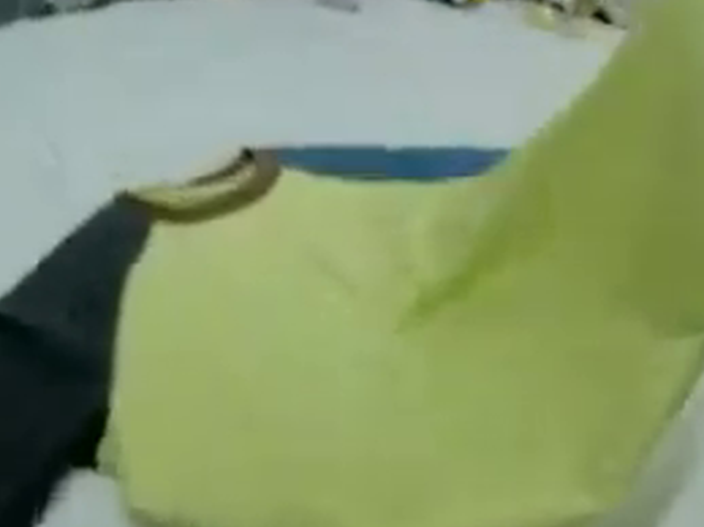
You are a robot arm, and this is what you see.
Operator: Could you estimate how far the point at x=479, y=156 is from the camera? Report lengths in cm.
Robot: Approximately 54.9 centimetres
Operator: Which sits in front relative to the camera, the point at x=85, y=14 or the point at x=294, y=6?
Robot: The point at x=85, y=14
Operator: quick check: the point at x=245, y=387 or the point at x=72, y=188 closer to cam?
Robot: The point at x=245, y=387
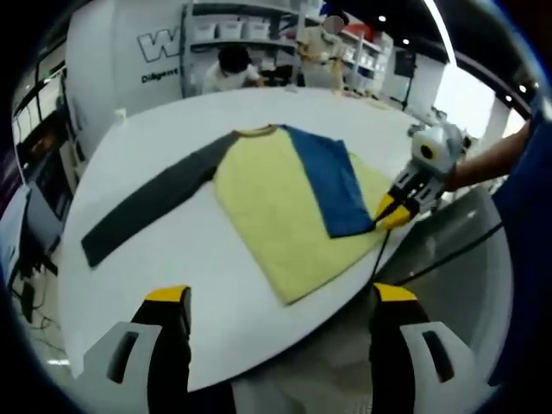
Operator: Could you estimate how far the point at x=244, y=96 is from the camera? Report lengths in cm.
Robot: Approximately 86.2 centimetres
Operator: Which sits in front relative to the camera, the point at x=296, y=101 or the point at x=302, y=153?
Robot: The point at x=302, y=153
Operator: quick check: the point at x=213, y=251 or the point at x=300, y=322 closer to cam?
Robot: The point at x=300, y=322
